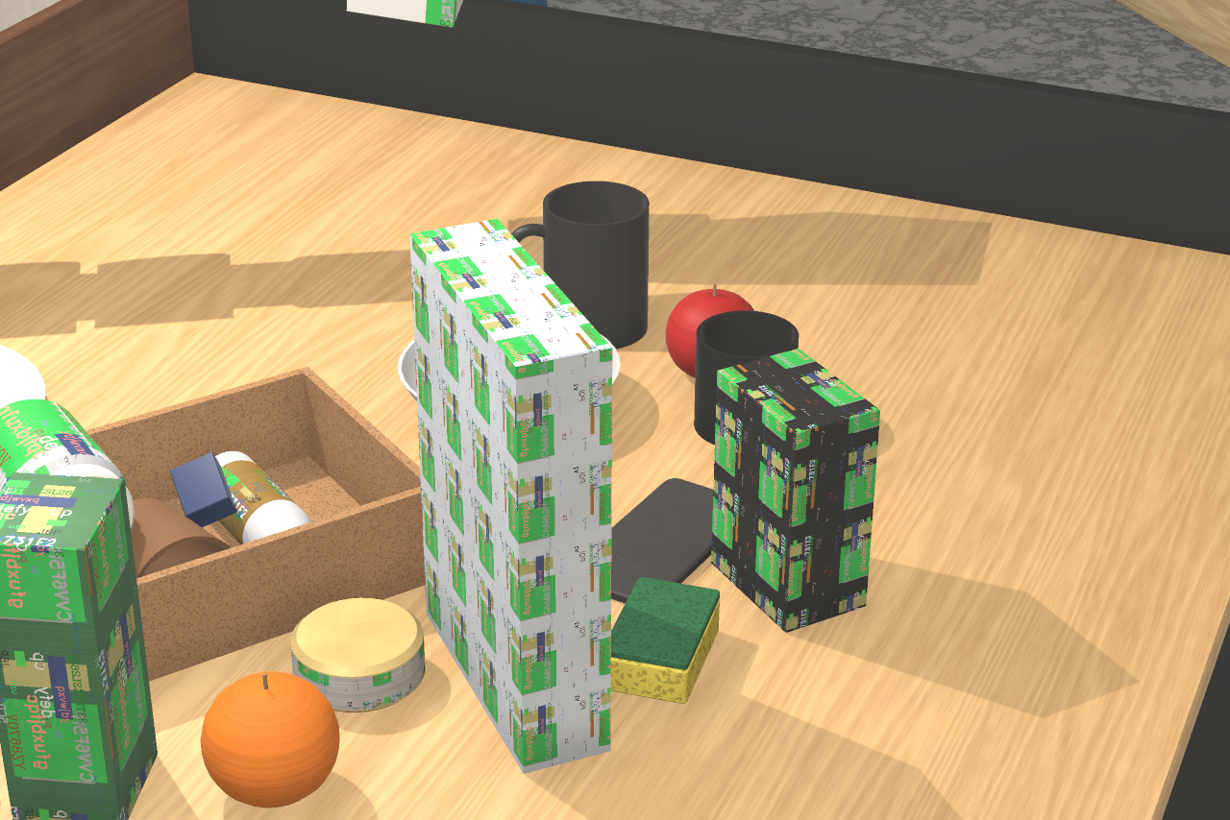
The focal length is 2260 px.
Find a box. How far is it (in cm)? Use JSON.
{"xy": [794, 488], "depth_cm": 145.2}
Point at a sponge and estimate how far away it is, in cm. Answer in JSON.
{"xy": [663, 639], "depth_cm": 144.6}
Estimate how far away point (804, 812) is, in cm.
135.0
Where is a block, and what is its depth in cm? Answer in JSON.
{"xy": [203, 491], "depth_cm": 153.2}
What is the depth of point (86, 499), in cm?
127.4
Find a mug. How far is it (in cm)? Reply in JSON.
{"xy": [599, 253], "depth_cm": 180.9}
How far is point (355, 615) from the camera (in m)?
1.46
